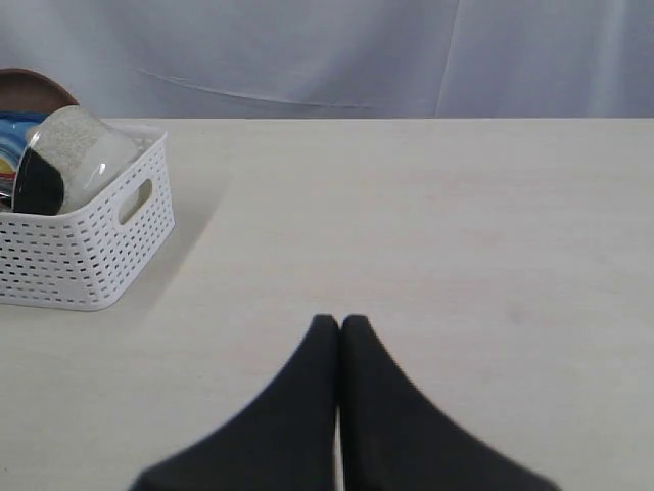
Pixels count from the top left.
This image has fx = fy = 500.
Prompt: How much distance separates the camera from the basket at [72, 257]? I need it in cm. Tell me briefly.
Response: Estimated at 35.4 cm.

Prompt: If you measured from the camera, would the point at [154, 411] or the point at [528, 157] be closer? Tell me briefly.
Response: That's the point at [154, 411].

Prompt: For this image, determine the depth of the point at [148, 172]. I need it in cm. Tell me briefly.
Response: It's 41.7 cm away.

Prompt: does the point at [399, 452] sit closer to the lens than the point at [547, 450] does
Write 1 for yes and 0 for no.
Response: 1

